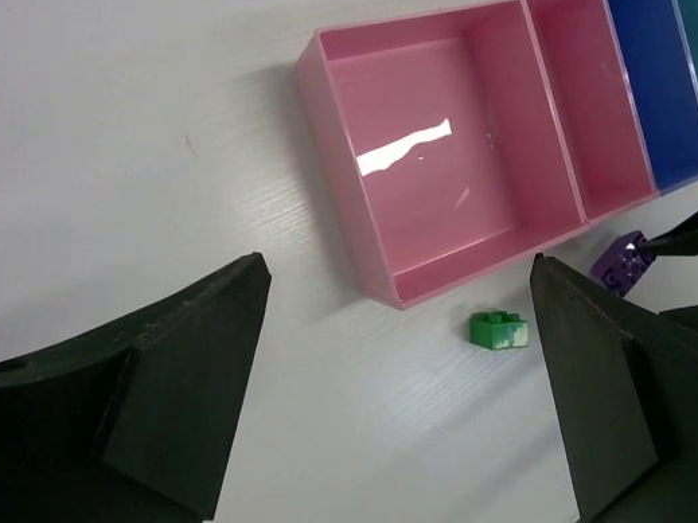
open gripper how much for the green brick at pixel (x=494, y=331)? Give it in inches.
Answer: 1.1 inches
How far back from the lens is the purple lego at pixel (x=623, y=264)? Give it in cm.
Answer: 44.7 centimeters
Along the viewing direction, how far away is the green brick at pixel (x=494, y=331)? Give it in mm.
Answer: 377 millimeters
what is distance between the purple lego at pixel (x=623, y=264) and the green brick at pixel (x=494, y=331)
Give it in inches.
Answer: 5.7 inches
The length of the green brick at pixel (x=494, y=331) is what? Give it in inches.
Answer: 1.7 inches
